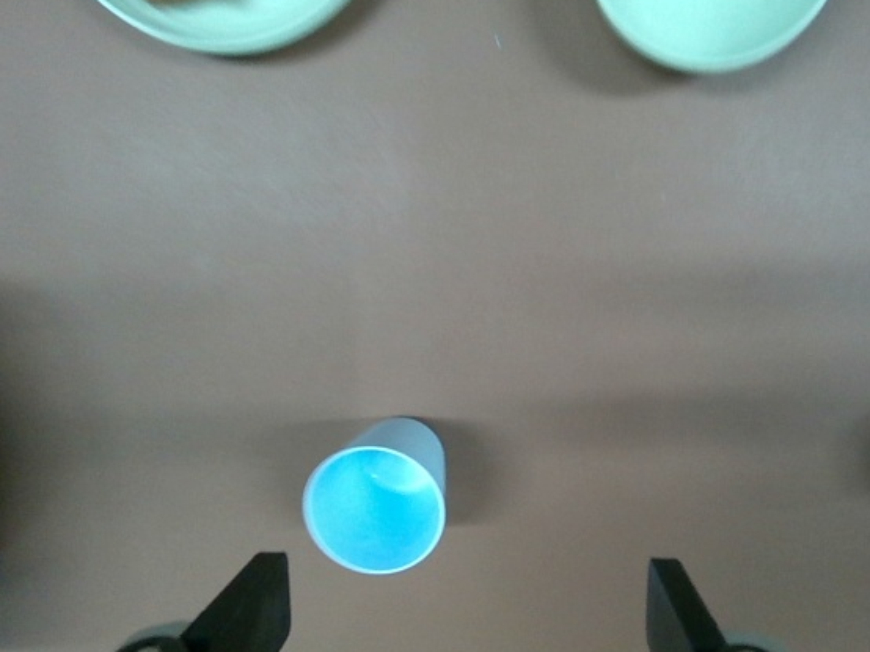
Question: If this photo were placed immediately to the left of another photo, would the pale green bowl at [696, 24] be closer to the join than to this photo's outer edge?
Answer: Yes

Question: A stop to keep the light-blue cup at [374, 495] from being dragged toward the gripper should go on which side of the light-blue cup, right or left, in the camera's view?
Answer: Right

